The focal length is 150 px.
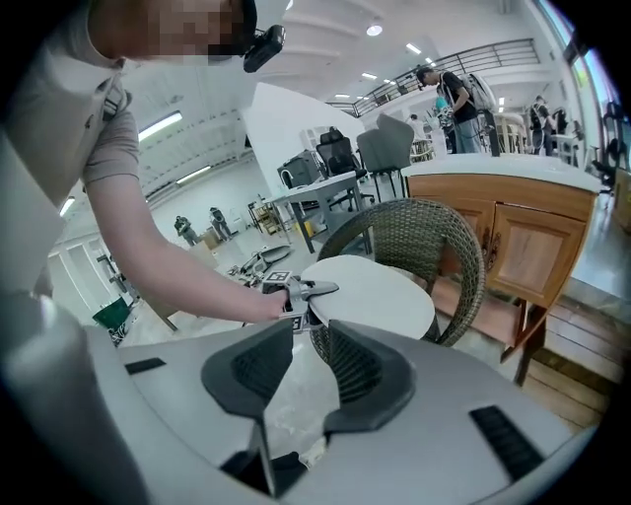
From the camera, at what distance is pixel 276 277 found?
0.38 metres

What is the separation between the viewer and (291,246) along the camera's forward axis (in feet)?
7.66

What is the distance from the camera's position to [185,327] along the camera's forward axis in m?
1.30

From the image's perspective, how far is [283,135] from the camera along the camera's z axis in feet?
10.17

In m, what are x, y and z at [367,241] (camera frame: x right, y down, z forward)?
(0.512, -0.070, 1.375)

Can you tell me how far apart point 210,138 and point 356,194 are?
433.2cm

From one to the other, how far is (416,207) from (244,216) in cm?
603.2

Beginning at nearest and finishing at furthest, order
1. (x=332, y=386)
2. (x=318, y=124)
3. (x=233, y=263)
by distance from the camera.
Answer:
(x=332, y=386) → (x=233, y=263) → (x=318, y=124)

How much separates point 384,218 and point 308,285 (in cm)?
38.4

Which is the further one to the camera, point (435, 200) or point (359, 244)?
point (359, 244)

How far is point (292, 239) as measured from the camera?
2.61 meters

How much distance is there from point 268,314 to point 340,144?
2.46 m

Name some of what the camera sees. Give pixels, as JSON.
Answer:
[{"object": "wooden cabinet", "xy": [537, 247]}]

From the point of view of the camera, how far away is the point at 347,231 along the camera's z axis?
0.61 metres

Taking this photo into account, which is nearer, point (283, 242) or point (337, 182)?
point (337, 182)

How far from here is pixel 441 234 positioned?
358 mm

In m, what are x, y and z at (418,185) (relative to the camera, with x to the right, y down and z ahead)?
(0.357, -0.214, 0.424)

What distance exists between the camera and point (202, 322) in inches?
52.17
